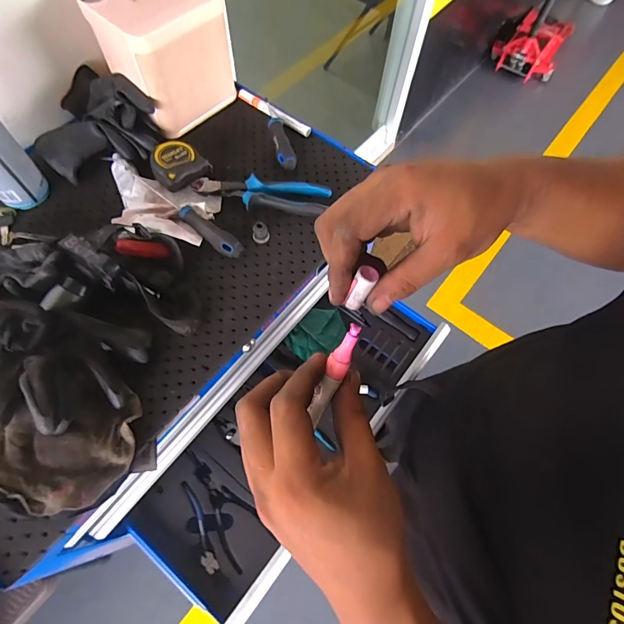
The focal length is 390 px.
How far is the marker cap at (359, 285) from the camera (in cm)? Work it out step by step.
Edge pixels: (372, 266), (349, 310)
True size across the line of sight ≈ 3.2 cm
Size in pixels = √((372 − 349)² + (310 − 266)²) = 50 px
Depth = focal length × true size ÷ size in pixels = 390 × 3.2 ÷ 50 = 25.0 cm
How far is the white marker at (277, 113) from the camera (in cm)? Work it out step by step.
Edge pixels: (237, 91), (310, 134)
True size across the line of sight ≈ 14.1 cm
Size in pixels = √((310 − 237)² + (134 − 91)²) = 85 px
Depth = focal length × true size ÷ size in pixels = 390 × 14.1 ÷ 85 = 64.7 cm
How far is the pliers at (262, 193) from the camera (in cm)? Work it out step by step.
Edge pixels: (194, 183), (327, 205)
True size across the line of sight ≈ 19.5 cm
Size in pixels = √((327 − 194)² + (205 − 183)²) = 135 px
Depth = focal length × true size ÷ size in pixels = 390 × 19.5 ÷ 135 = 56.3 cm
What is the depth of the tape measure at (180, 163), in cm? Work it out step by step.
Edge pixels: (155, 179), (201, 156)
True size across the line of sight ≈ 7.5 cm
Size in pixels = √((201 − 155)² + (179 − 156)²) = 51 px
Depth = focal length × true size ÷ size in pixels = 390 × 7.5 ÷ 51 = 57.4 cm
